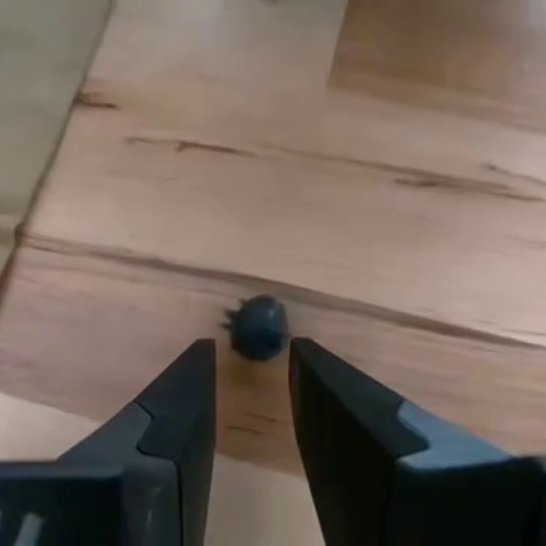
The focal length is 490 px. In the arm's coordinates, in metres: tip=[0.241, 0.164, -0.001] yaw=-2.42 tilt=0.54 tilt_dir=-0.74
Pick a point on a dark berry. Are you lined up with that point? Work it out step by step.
Dark berry: pixel (260, 322)
Going straight down, the gripper lands at: (259, 357)
Offset right in the image ≈ 0.001 m
Offset up in the image ≈ 0.009 m
Image right, in the arm's axes = (cos(yaw), sin(yaw)) = (cos(-2.42), sin(-2.42)) = (-0.751, -0.661)
Image up, in the arm's axes = (-sin(yaw), cos(yaw)) = (0.661, -0.751)
Move = offset right · image right + offset up · image up = 0.001 · (-0.751, -0.661) + 0.009 · (0.661, -0.751) = (0.005, -0.007) m
New position = tip + move = (0.241, 0.164) + (0.005, -0.007) = (0.246, 0.157) m
Distance to move = √(0.005² + (-0.007)²) = 0.009 m
Lined up (within 0.02 m)? 0.009 < 0.02, so yes
